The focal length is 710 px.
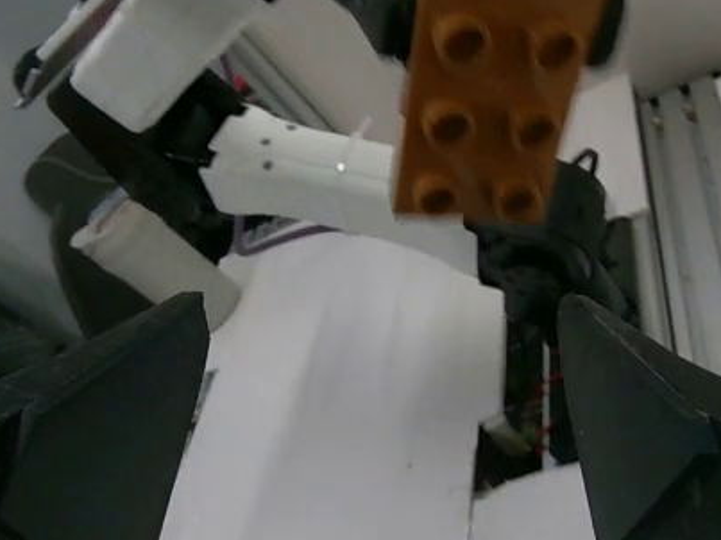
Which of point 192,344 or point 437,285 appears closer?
point 192,344

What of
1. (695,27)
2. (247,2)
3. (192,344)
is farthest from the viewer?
(695,27)

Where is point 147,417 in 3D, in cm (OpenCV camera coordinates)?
(-3.5, 2.4, 12.2)

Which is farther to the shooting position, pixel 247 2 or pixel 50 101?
pixel 50 101

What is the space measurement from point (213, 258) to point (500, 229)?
0.621 m

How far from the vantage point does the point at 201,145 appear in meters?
0.471

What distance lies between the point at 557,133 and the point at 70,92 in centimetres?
38.6

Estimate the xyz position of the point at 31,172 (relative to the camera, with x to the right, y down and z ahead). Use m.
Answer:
(-1.169, -0.350, 2.549)

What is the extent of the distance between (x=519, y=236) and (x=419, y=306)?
27.0 cm

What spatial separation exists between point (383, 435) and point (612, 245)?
24.1cm

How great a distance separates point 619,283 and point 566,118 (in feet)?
1.363

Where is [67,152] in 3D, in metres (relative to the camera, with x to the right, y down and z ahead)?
(-1.064, -0.429, 2.593)

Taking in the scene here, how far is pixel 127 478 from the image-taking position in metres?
0.114

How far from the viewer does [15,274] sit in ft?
8.844

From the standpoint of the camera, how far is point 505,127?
0.422 ft

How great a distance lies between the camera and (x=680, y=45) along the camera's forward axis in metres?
0.629

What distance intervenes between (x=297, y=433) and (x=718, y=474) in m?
0.612

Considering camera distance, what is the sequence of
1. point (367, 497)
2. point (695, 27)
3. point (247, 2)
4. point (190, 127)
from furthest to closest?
point (695, 27), point (367, 497), point (190, 127), point (247, 2)

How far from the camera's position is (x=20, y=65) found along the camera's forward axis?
0.813 metres

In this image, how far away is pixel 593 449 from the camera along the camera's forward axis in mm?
121

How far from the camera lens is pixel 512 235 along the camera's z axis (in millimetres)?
402

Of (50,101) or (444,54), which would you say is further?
(50,101)

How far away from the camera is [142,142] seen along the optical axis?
456mm
